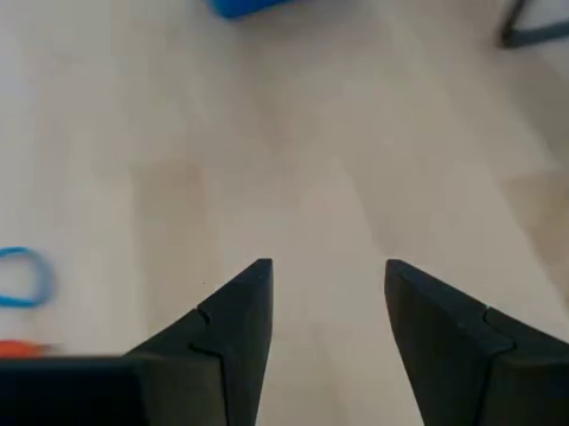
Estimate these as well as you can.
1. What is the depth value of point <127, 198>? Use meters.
0.254 m
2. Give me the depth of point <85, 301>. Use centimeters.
22.6 cm
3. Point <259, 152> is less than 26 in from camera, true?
yes
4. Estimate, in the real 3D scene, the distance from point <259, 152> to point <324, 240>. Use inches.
3.1 in
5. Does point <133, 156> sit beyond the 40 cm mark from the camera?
no
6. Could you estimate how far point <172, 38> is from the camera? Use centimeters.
31.5 cm
